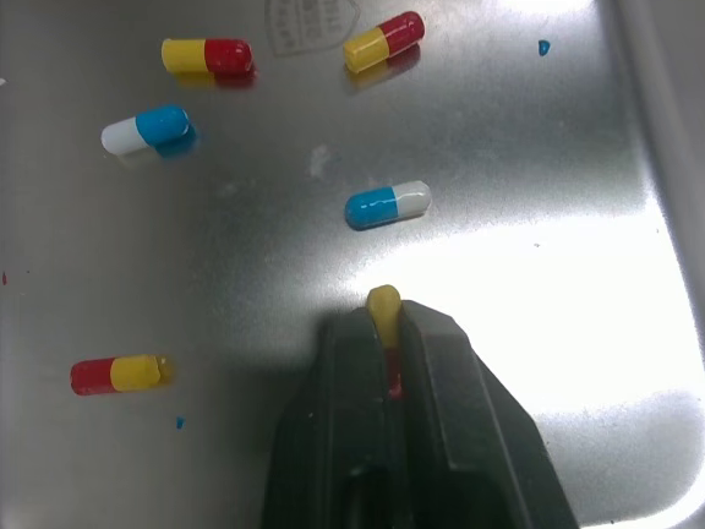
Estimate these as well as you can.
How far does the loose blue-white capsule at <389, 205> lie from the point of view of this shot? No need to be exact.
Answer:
Relative to the camera, the loose blue-white capsule at <389, 205> sits at a depth of 104mm.
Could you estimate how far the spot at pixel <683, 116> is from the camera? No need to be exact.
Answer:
The spot at pixel <683, 116> lies at roughly 102mm from the camera.
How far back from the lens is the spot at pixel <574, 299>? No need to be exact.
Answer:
From the lens, the spot at pixel <574, 299> is about 102mm away.
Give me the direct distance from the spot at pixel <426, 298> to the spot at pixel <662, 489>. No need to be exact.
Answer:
The segment joining the spot at pixel <426, 298> and the spot at pixel <662, 489> has a length of 59mm.
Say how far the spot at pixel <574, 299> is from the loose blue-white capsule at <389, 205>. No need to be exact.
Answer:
Between the spot at pixel <574, 299> and the loose blue-white capsule at <389, 205>, the distance is 44mm.
